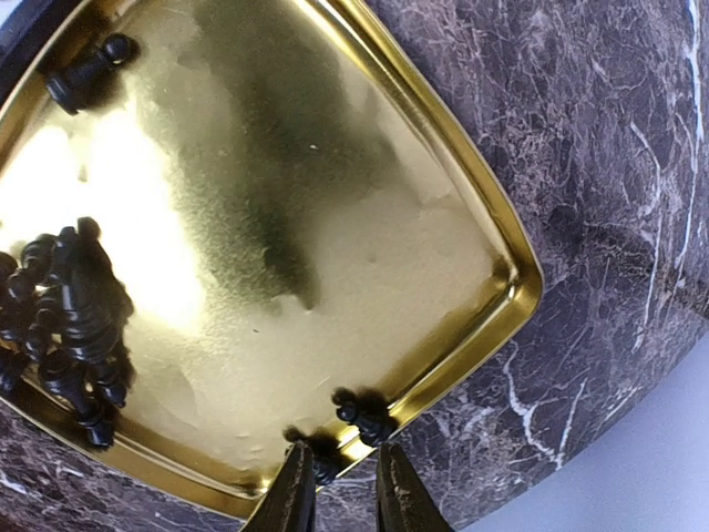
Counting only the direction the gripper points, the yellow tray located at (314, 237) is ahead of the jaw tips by 4.7 centimetres.
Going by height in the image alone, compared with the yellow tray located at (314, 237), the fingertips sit lower.
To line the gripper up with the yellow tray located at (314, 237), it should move 1.0 centimetres left and 4.5 centimetres up.
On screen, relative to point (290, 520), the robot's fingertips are higher.
